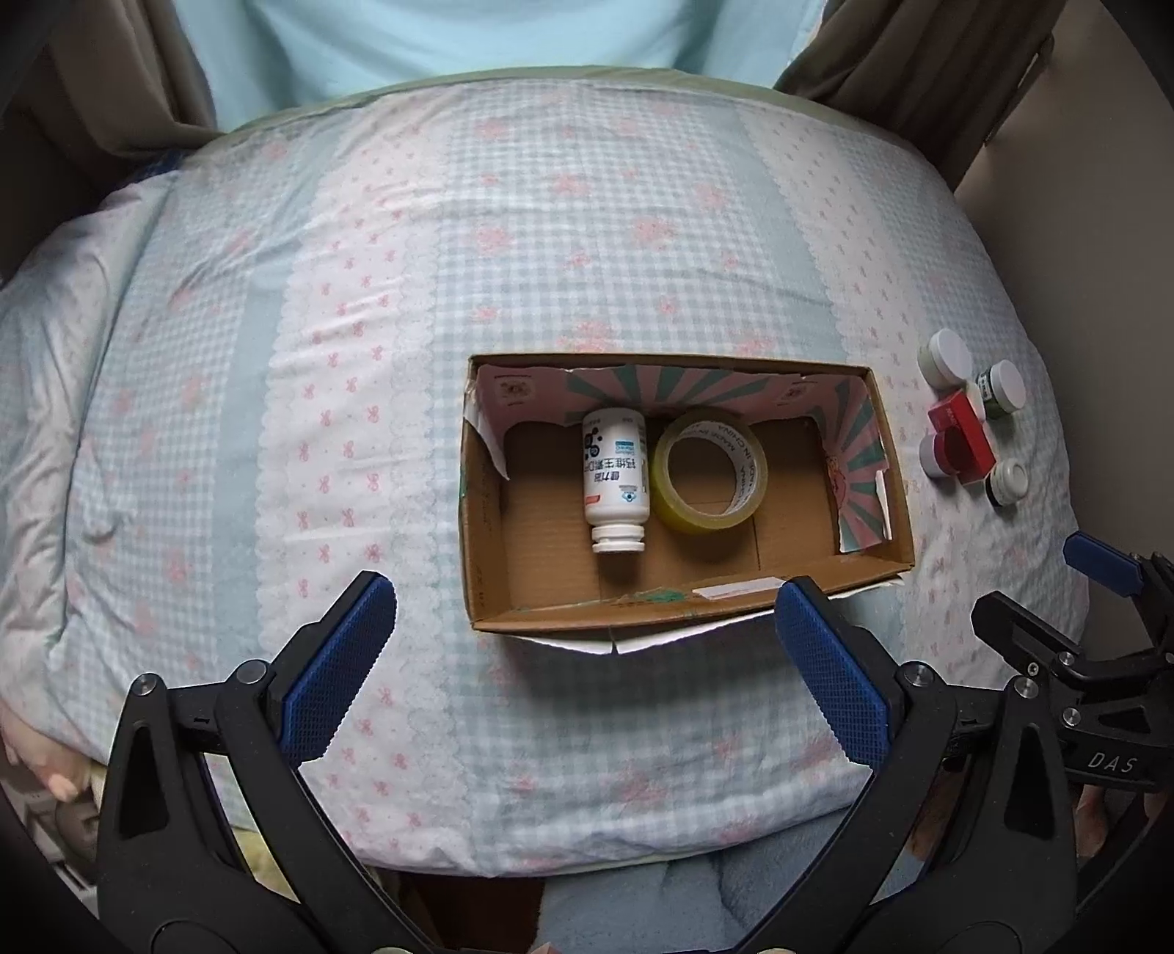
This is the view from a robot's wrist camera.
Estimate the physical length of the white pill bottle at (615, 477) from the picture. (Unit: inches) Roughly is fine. approximately 4 in
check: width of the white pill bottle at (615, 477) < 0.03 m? no
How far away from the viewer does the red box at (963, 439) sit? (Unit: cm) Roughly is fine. approximately 38 cm
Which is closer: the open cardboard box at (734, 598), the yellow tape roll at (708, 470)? the open cardboard box
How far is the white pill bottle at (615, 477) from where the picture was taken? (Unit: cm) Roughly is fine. approximately 33 cm
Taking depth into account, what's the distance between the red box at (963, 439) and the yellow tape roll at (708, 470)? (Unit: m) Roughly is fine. approximately 0.32 m
